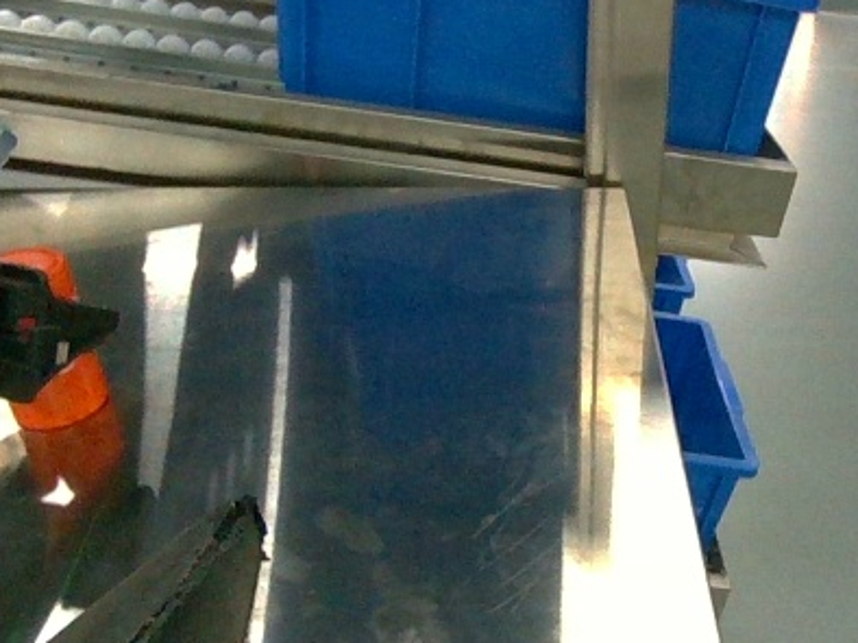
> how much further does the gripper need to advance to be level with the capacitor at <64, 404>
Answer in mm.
289
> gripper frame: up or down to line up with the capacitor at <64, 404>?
down
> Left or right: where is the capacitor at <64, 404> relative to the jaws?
left
